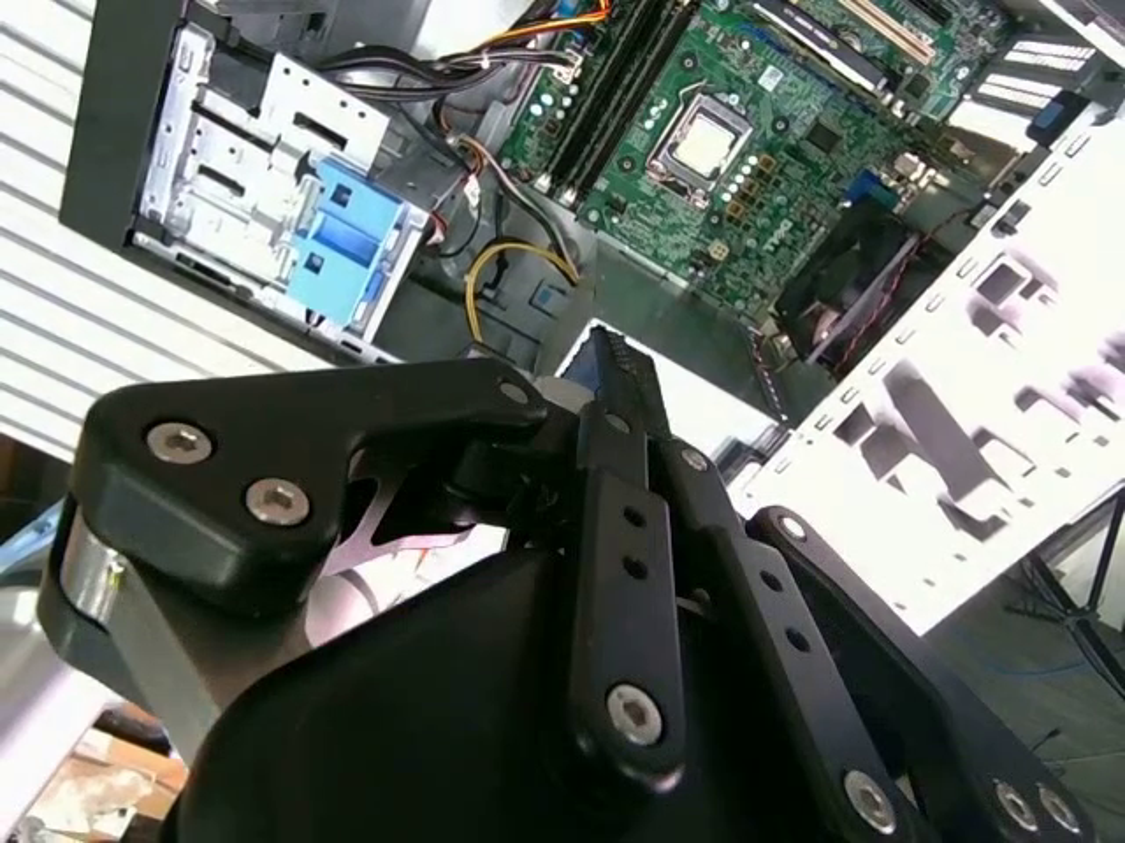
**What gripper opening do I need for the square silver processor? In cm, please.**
I'd say 4.9 cm.

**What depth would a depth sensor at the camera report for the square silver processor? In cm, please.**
Somewhere near 46.9 cm.

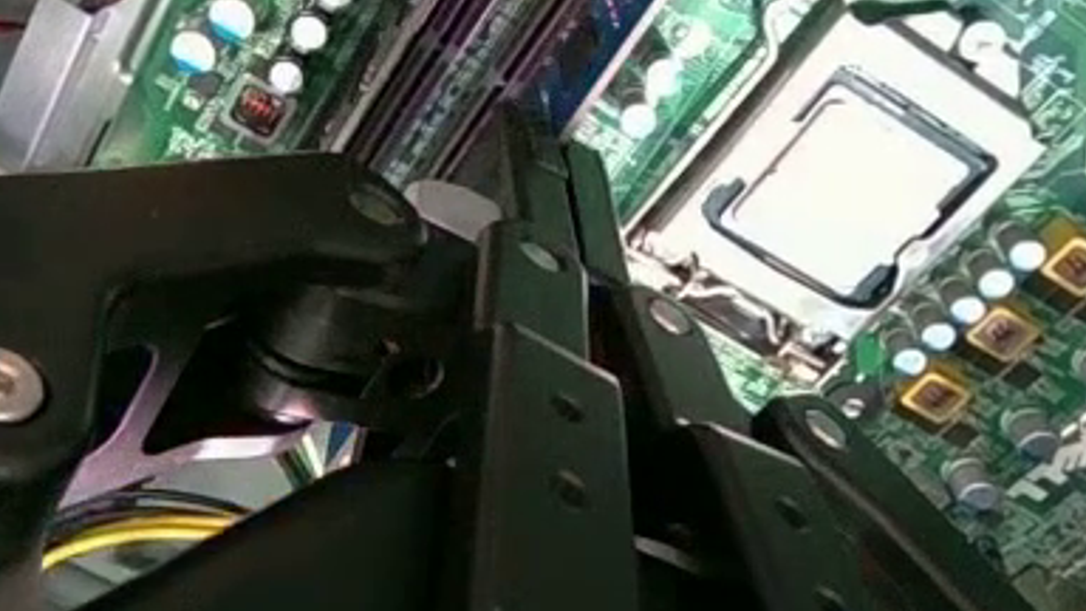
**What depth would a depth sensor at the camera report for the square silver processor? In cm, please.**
Somewhere near 19.2 cm.

